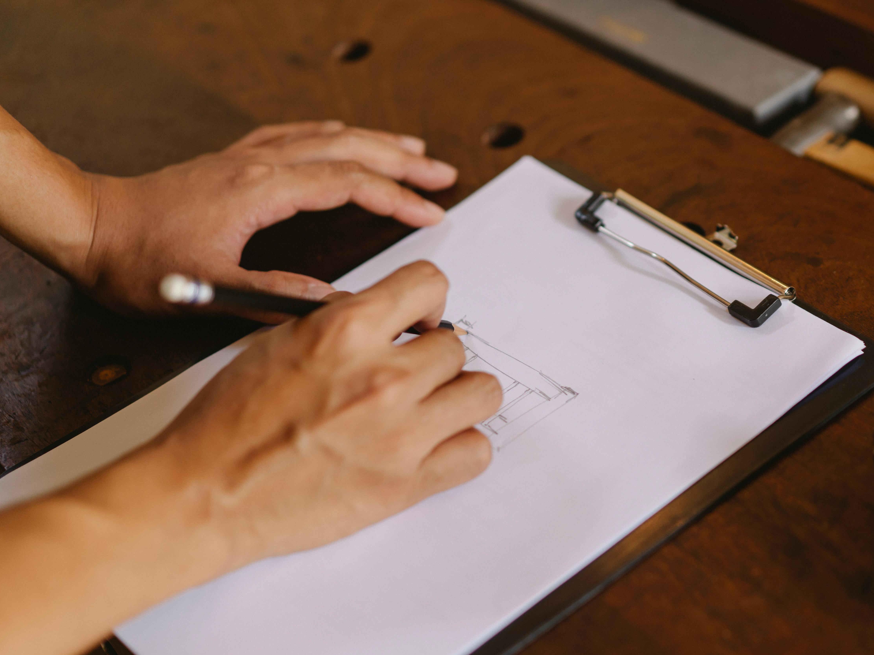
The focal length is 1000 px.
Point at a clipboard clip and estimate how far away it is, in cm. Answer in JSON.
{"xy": [699, 246], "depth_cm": 42.9}
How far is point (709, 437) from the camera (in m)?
0.371
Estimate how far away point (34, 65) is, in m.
0.598
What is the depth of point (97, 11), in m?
0.633
